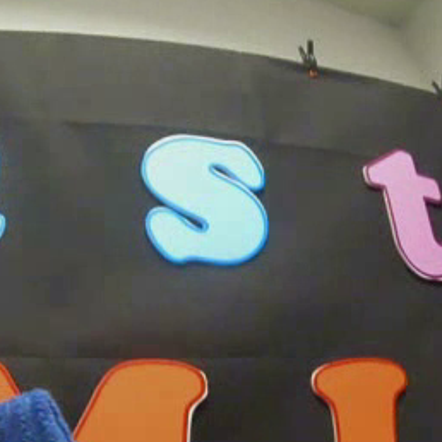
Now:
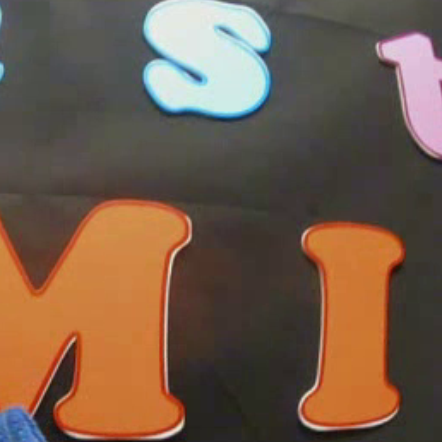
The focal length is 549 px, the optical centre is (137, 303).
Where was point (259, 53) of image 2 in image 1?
[254, 192]
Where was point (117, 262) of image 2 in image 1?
[138, 422]
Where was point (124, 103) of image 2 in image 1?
[129, 255]
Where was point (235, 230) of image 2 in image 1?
[249, 380]
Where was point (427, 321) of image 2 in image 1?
[435, 440]
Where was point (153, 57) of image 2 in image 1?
[153, 204]
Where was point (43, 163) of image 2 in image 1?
[56, 324]
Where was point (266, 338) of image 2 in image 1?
out of view
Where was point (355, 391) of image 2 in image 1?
out of view
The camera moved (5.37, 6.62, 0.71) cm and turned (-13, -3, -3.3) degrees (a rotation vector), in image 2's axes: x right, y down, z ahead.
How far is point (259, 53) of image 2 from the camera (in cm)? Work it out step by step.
Same point in image 1: (254, 192)
Lens distortion: too large to triangulate
Depth ≈ 74.6 cm
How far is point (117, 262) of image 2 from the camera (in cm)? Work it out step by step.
Same point in image 1: (138, 422)
Lens distortion: too large to triangulate
Depth ≈ 65.8 cm
